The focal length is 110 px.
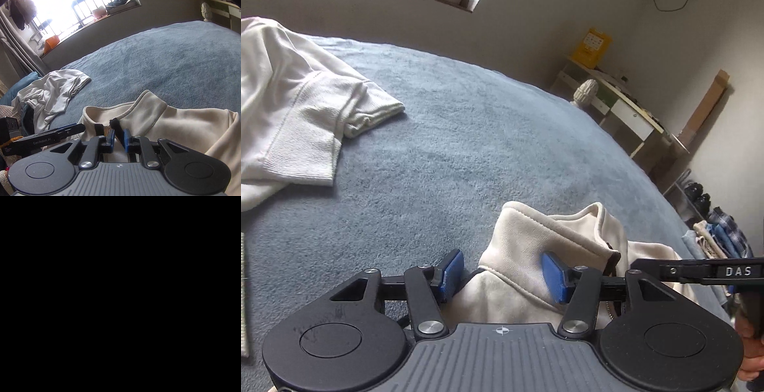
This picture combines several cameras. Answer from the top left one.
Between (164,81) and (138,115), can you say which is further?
(164,81)

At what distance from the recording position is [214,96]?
0.582 feet

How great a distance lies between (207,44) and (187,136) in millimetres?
357

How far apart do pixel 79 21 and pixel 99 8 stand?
49.9 cm

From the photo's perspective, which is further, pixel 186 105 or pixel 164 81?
pixel 164 81

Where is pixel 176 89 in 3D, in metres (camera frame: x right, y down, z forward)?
(0.122, -0.020, 0.230)

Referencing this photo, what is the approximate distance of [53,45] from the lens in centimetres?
118.6

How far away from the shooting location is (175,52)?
31.8cm

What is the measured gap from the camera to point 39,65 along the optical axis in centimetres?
116.4

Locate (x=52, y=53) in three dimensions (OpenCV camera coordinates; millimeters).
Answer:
(-858, -586, 1196)

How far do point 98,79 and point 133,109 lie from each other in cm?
22.8

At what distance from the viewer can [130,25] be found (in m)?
1.063

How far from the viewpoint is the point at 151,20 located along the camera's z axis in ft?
3.328

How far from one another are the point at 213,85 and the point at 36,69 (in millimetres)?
1580

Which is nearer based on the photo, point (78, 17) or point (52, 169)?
point (52, 169)

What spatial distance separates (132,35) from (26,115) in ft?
2.171

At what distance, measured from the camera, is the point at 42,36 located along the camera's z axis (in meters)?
1.509

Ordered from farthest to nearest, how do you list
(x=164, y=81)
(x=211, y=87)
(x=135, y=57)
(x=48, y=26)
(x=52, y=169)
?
(x=48, y=26)
(x=135, y=57)
(x=164, y=81)
(x=211, y=87)
(x=52, y=169)

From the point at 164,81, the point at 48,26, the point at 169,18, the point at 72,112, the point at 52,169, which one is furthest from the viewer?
the point at 48,26

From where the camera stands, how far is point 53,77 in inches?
17.80

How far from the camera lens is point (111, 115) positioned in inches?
8.09

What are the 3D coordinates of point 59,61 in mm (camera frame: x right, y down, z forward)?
(-779, -478, 1267)

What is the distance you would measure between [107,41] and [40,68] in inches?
35.90
